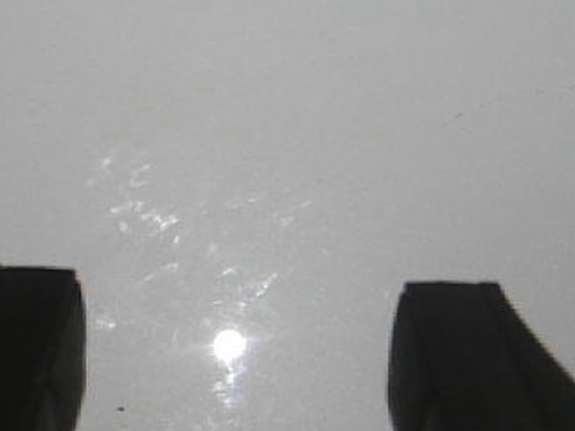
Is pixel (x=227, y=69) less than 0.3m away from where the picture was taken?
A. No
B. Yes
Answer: A
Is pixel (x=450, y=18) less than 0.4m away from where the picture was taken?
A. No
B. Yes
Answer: A
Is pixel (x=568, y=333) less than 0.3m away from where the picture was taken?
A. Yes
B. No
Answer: B
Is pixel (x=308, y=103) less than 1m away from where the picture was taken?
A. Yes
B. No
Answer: A
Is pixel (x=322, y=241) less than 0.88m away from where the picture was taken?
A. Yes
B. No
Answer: A
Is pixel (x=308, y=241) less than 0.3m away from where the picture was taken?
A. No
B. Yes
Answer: A
